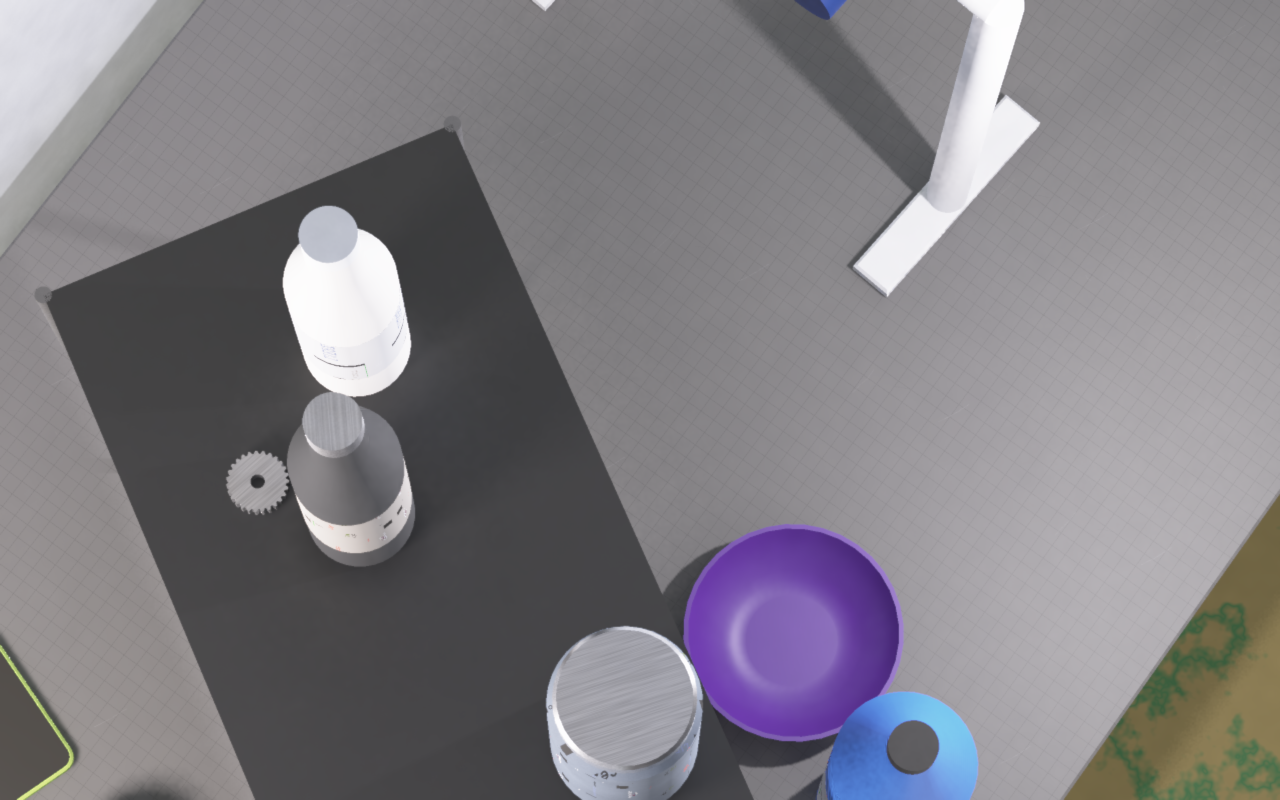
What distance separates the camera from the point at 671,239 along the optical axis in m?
2.79

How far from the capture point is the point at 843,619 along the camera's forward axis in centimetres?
272.9

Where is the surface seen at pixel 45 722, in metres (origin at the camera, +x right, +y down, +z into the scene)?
(-0.390, 0.212, 2.707)

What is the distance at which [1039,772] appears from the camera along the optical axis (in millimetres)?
2711

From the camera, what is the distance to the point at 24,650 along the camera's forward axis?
2726 millimetres

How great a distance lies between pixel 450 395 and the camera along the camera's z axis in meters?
2.30

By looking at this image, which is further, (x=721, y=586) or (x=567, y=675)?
(x=721, y=586)

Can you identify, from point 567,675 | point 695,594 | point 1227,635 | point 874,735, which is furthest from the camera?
point 1227,635

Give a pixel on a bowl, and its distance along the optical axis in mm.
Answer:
(793,631), 2727 mm

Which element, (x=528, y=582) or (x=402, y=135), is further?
(x=402, y=135)

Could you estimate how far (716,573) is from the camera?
106.74 inches

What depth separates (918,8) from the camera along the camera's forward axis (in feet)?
9.28

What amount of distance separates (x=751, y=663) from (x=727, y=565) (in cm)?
6.7

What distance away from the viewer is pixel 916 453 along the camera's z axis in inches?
108.61

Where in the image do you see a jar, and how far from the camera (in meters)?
(624, 716), 2.104 meters

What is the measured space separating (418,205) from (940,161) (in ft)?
1.61

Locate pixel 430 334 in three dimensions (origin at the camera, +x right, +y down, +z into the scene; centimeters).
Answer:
(-11.7, -3.7, 230.4)

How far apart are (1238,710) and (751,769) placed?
0.94 metres

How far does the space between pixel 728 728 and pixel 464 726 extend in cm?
48.8
